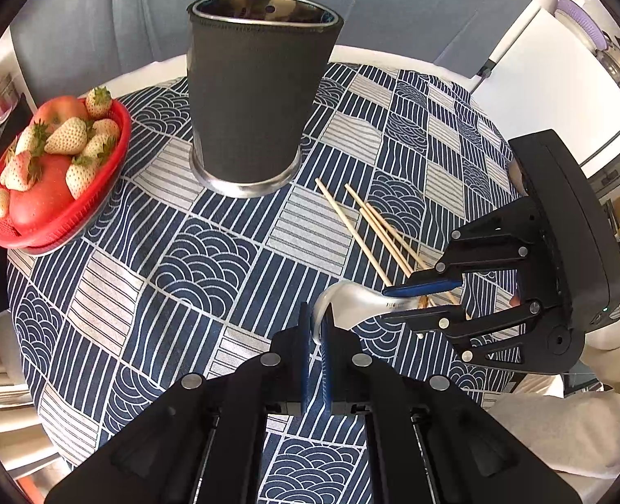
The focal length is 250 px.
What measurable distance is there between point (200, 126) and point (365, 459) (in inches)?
12.42

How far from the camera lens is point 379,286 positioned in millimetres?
231

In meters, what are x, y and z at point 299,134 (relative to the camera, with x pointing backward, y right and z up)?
(-0.205, -0.009, 0.103)

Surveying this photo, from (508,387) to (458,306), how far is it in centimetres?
24.6

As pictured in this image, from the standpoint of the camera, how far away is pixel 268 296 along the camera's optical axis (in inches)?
7.94

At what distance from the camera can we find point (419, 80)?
1.358ft

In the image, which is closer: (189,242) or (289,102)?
(289,102)

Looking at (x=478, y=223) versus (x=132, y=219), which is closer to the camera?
(x=478, y=223)

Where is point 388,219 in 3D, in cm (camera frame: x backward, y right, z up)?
(-26.1, 8.4, 3.5)

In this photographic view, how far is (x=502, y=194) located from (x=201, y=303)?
50.0 centimetres

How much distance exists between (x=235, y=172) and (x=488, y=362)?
0.235 meters

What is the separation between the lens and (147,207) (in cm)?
19.5

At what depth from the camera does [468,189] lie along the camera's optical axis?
329mm

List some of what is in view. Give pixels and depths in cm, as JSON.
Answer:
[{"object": "white ceramic spoon", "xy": [355, 303], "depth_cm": 15.3}, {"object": "black-sleeved metal utensil holder", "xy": [257, 104], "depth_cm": 13.9}]

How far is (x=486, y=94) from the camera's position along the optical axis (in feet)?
2.029

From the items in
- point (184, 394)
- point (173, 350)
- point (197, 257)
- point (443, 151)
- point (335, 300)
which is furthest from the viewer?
point (443, 151)

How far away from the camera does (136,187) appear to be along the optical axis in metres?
0.194

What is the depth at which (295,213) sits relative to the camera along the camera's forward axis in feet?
0.769
